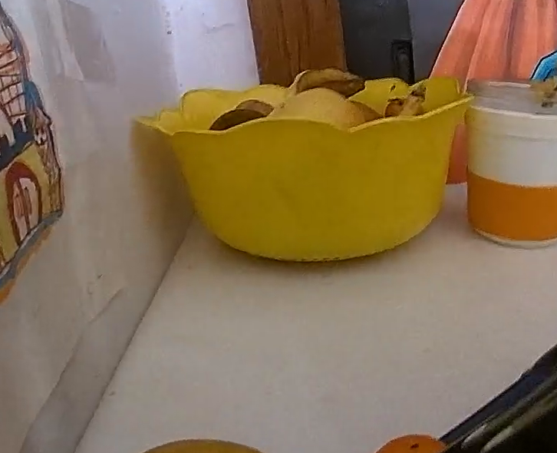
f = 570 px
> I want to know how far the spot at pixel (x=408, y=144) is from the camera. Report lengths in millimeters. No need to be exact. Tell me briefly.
It's 303 mm away.
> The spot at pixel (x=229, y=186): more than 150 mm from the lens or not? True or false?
True
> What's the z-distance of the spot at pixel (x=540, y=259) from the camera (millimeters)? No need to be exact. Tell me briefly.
About 348 mm from the camera.
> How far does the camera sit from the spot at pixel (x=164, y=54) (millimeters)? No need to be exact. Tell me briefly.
438 mm from the camera.
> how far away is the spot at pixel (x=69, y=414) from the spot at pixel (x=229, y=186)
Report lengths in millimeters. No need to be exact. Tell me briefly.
Estimated: 161 mm.
